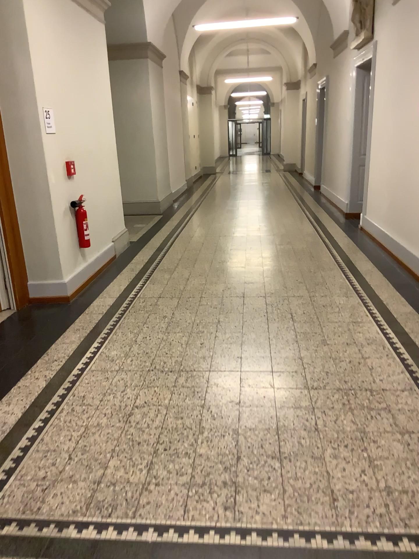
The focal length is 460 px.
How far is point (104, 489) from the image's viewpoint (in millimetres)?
2012

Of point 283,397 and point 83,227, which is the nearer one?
point 283,397

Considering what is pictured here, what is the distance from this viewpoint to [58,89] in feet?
14.5

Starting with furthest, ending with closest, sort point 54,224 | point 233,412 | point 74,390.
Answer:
1. point 54,224
2. point 74,390
3. point 233,412

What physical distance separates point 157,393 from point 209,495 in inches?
35.2

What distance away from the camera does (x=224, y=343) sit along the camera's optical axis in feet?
11.1

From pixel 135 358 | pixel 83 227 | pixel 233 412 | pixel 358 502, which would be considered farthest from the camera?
pixel 83 227

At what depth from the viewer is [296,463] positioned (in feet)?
6.96

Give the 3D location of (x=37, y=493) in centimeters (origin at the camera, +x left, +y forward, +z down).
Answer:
(74, 200, 95)

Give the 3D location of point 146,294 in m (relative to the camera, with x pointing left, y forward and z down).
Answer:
(0.60, 4.43, 0.20)

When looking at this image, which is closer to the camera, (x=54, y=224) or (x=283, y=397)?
(x=283, y=397)

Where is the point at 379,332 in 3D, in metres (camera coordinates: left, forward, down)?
(-1.26, 3.43, 0.43)

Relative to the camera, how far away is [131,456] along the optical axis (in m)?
2.21

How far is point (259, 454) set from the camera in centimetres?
219

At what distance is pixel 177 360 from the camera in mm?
3152

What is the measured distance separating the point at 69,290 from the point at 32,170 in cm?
117

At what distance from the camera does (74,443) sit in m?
2.32

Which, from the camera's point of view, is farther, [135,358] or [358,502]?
[135,358]

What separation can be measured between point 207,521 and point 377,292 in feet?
9.58

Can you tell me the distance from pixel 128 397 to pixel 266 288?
83.5 inches

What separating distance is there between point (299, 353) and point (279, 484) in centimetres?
126

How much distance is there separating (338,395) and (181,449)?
972 mm

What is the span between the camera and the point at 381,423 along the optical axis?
2381 mm
